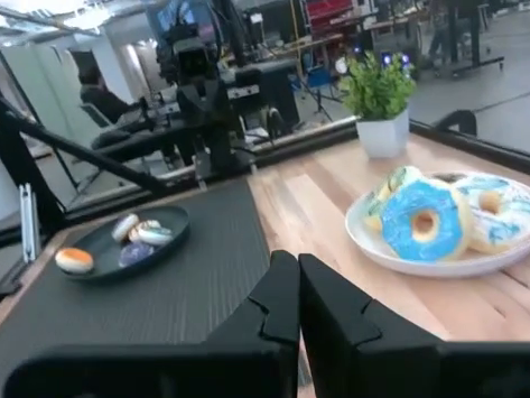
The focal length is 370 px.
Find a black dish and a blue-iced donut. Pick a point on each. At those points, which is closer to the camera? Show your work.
Black dish: at (98, 242), depth ≈ 57.7 cm
Blue-iced donut: at (426, 216), depth ≈ 33.2 cm
Comparison: 33.2 < 57.7
Answer: blue-iced donut
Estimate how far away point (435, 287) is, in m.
0.319
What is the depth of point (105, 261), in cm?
53.2
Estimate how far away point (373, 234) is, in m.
0.407
